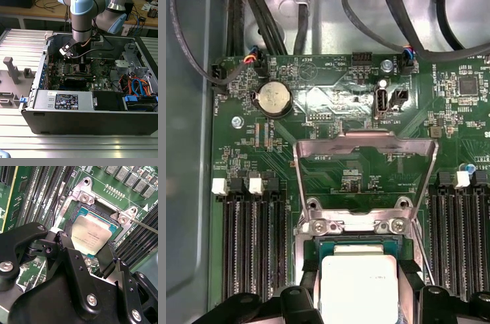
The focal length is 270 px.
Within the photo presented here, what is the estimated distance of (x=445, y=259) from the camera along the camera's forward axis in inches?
6.04

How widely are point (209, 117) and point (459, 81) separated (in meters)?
0.160

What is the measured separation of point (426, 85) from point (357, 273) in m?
0.122

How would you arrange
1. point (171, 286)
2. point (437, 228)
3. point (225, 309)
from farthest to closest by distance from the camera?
1. point (437, 228)
2. point (171, 286)
3. point (225, 309)

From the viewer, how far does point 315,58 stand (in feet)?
0.567

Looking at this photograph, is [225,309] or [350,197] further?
[350,197]

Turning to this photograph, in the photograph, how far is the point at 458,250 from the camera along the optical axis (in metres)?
0.153

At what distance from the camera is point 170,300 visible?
0.131m

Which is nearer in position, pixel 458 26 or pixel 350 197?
pixel 350 197

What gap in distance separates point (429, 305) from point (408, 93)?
12.2cm

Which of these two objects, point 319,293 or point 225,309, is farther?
point 319,293

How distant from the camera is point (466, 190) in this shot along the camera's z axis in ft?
0.499

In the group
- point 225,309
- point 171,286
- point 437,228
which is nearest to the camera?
point 225,309

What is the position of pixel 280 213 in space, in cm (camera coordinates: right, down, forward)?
(-2.8, 3.1, 16.1)

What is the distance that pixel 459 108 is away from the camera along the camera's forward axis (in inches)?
6.49

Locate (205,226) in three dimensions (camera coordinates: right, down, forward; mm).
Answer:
(-72, 38, 161)

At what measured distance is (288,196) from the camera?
16.5cm

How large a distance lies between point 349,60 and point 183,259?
0.150 m

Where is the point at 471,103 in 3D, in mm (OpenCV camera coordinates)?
(91, -37, 165)

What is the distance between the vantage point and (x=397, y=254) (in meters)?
0.147

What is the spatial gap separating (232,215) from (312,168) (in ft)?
0.180

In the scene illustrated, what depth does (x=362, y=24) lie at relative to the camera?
0.130m

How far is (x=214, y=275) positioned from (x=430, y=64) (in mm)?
186
